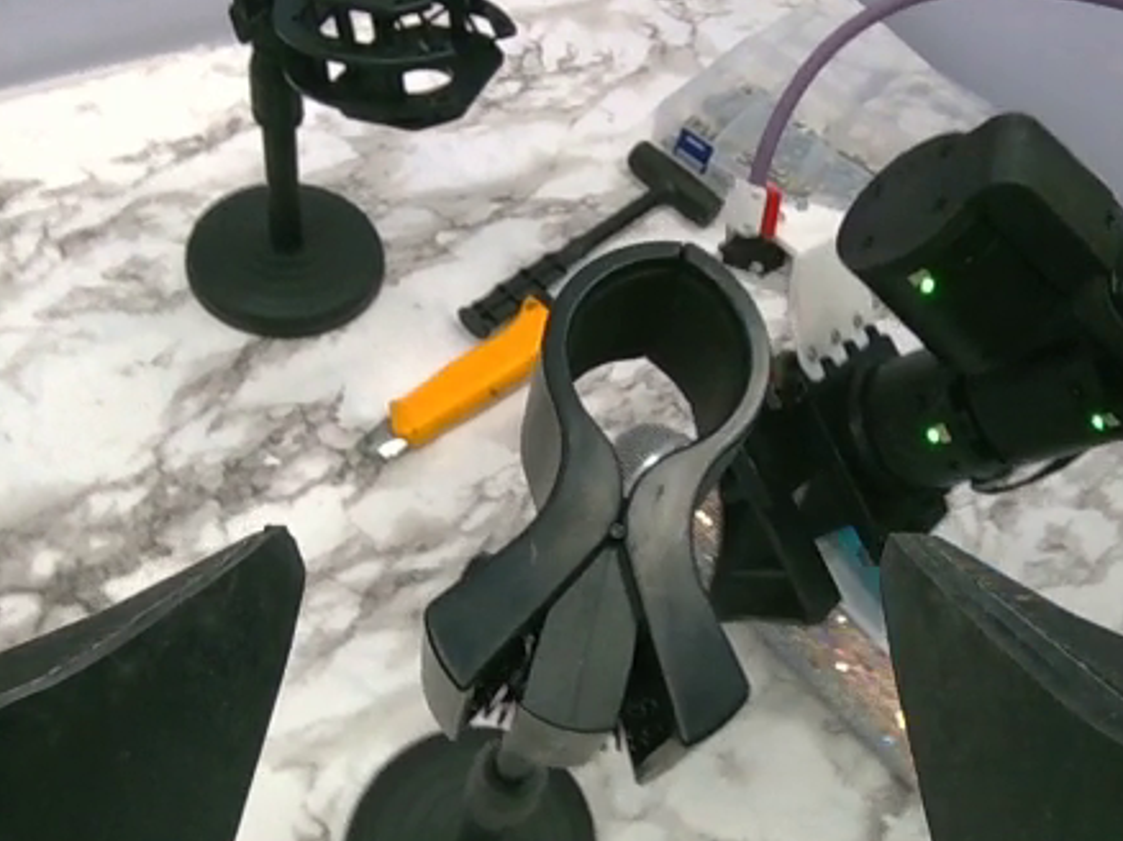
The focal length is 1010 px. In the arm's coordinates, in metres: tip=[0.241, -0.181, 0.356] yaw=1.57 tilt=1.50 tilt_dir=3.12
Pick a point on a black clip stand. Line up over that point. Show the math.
Black clip stand: at (578, 629)
Spot straight below the gripper: (569, 627)
Gap right in the picture ≈ 0.002 m
Gap up in the picture ≈ 0.000 m
Picture right, in the arm's axes = (cos(yaw), sin(yaw)) = (cos(1.57), sin(1.57)) = (0.001, 1.000)
Picture up, in the arm's axes = (-sin(yaw), cos(yaw)) = (-1.000, 0.001)
Move = gap right × picture right + gap up × picture up = 0.002 × (0.001, 1.000) + 0.000 × (-1.000, 0.001) = (0.000, 0.002) m
Goal = tip + move = (0.241, -0.181) + (0.000, 0.002) = (0.241, -0.179) m
Distance to move = √(0.000² + 0.002²) = 0.002 m
Lined up before moving (within 0.02 m)? 0.002 < 0.02, so yes
